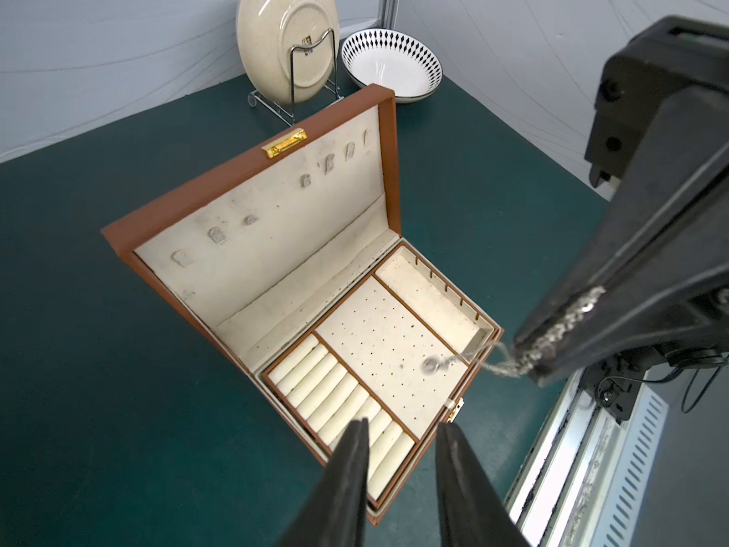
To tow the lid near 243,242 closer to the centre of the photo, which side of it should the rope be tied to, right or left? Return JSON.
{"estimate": "right"}
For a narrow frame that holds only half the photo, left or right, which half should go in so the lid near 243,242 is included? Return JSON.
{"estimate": "left"}
